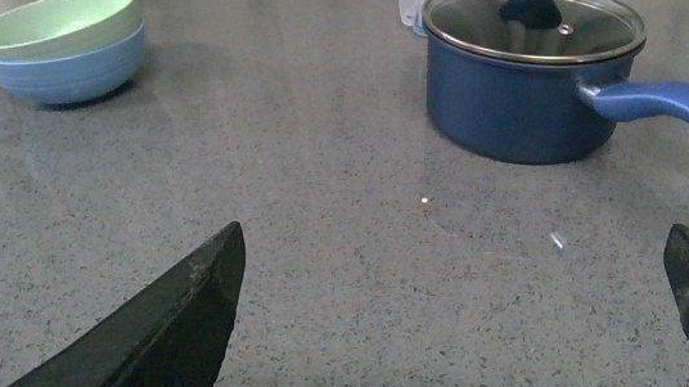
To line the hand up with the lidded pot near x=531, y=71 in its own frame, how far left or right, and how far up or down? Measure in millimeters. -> 76 millimeters right; 71 millimeters down
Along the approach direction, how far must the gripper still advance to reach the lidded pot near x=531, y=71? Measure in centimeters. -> about 23.5 centimeters
